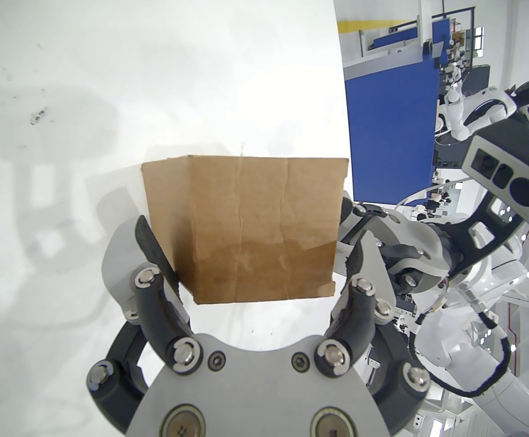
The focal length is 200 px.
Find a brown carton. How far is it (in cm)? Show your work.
Position in the image: (249, 232)
Opposite edges: (244, 156), (244, 302)
Size in pixels = 302 - 156 = 146 px
Physical size: about 8.0 cm
Distance from the camera = focal length * physical size / size in pixels = 200 * 8.0 / 146 = 11.0 cm
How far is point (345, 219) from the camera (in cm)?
15.9
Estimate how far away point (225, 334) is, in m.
0.244
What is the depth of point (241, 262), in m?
0.105
